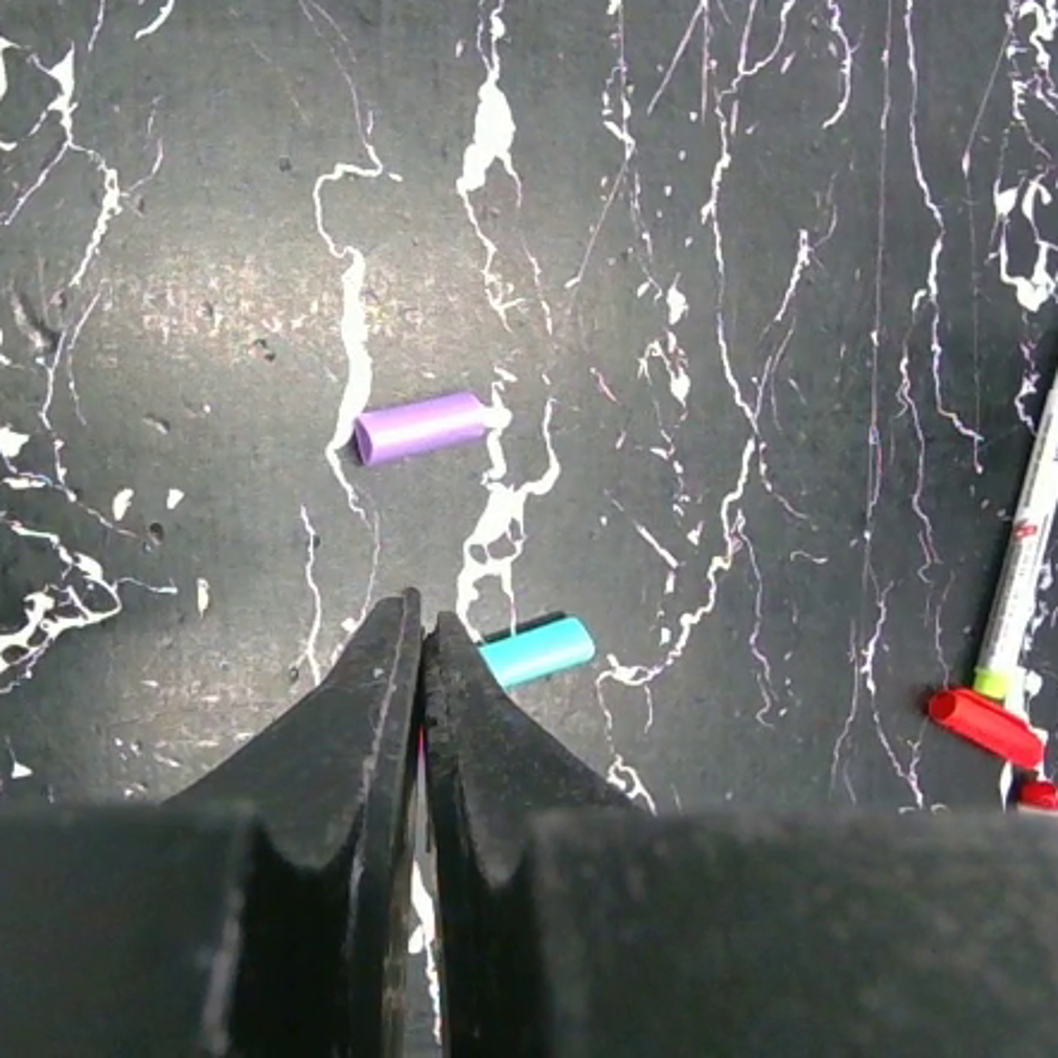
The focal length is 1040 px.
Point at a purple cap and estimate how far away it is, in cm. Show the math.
Position in the image: (404, 431)
Endpoints: (357, 441), (488, 414)
Span in the image = √((488 − 357)² + (441 − 414)²) = 134 px
Physical span ≈ 3.4 cm
Distance from the camera = focal length × physical span / span in the image = 1040 × 3.4 / 134 = 26.4 cm
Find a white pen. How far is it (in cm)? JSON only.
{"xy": [997, 677], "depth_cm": 32.1}
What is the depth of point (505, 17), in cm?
25.8
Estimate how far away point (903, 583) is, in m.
0.315
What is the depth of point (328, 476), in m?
0.252
